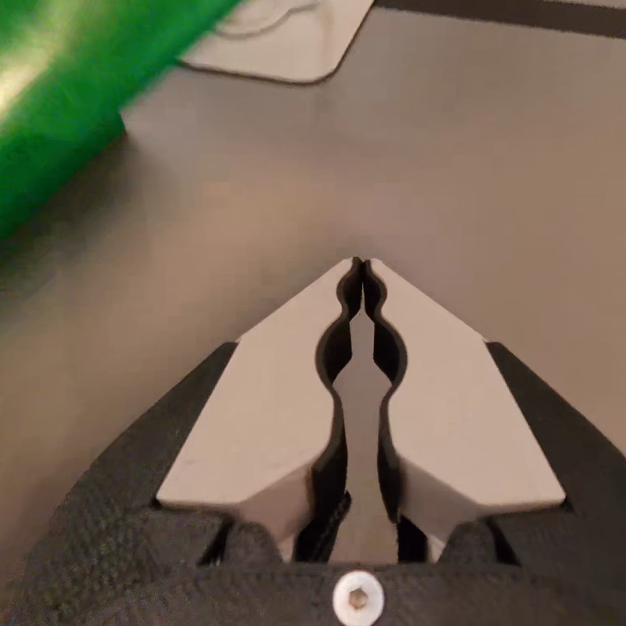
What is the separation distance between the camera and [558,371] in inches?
8.43

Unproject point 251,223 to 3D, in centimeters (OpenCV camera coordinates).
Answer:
(-4.0, -6.1, 29.6)

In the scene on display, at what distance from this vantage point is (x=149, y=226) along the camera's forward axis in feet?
1.013

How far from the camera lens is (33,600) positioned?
5.8 centimetres

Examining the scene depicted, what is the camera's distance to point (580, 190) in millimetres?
263

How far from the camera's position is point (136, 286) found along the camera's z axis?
0.287 m

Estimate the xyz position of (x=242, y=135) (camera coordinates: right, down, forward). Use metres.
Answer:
(-0.052, -0.138, 0.338)

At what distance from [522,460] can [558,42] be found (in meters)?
0.404

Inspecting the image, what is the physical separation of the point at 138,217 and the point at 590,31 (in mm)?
394

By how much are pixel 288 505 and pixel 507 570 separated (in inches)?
1.30

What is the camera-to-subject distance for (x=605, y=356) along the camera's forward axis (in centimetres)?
21.3

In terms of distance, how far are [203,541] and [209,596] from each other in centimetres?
1.0

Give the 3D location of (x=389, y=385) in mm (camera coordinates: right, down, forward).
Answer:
(42, 39, 229)

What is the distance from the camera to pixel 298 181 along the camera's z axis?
1.006ft

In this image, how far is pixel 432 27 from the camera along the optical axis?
0.365 metres

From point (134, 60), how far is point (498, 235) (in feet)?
0.700

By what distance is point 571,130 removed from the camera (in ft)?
0.942
